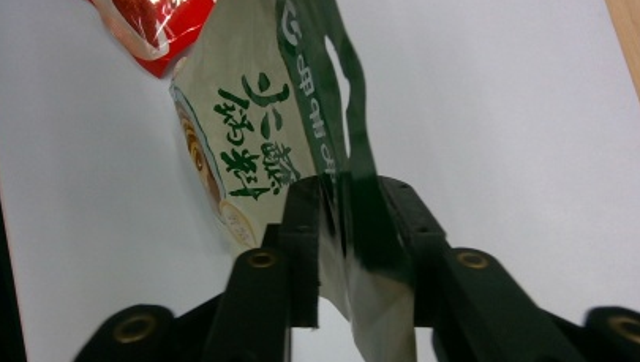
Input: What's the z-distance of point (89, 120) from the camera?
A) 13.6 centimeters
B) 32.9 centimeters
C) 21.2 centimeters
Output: C
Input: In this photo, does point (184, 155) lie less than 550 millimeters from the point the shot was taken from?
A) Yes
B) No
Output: A
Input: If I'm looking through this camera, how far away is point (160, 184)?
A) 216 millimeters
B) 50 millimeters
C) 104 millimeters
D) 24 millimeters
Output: A
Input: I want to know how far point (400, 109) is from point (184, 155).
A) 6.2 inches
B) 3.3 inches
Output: A
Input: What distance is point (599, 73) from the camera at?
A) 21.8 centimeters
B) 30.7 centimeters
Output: B
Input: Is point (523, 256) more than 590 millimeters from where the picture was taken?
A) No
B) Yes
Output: A
